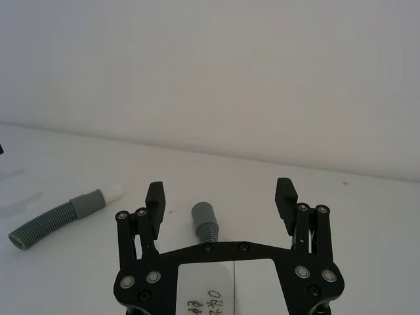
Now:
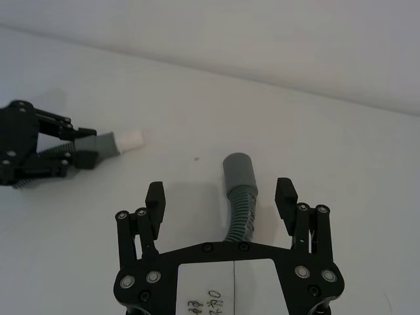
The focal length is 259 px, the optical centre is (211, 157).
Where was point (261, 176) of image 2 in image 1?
[221, 220]
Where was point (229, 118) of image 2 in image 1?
[195, 180]
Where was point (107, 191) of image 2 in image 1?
[97, 236]
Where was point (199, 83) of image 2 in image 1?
[170, 155]
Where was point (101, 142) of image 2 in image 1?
[93, 197]
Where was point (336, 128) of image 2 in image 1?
[275, 186]
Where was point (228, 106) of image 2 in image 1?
[194, 172]
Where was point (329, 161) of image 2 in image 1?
[271, 208]
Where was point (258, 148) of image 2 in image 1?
[217, 201]
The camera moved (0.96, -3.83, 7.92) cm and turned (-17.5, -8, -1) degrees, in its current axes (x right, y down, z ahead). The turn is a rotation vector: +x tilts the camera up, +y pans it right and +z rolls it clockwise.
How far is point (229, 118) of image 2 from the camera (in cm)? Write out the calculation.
Match in image 1: (195, 180)
Lens distortion: small
Without the rotation = (195, 180) rotated by (17.5, 8, 1) degrees = (232, 100)
Shift in y = 100 − 118 = -18 px
Pixels from centre = 100 − 157 = -57 px
Depth = (focal length × move down − pixels from centre × move ahead) ÷ shift = (259 × (-3.83) − (-57) × 7.92) ÷ (-18) = (-991.97 − (-451.44)) ÷ (-18) = -540.53 ÷ (-18) = 30.0 cm
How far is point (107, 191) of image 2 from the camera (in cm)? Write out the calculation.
Match in image 1: (97, 236)
Lens distortion: small
Without the rotation = (97, 236) rotated by (17.5, 8, 1) degrees = (141, 151)
Shift in y = 151 − 191 = -40 px
Pixels from centre = 151 − 157 = -6 px
Depth = (focal length × move down − pixels from centre × move ahead) ÷ shift = (259 × (-3.83) − (-6) × 7.92) ÷ (-40) = (-991.97 − (-47.52)) ÷ (-40) = -944.45 ÷ (-40) = 23.6 cm
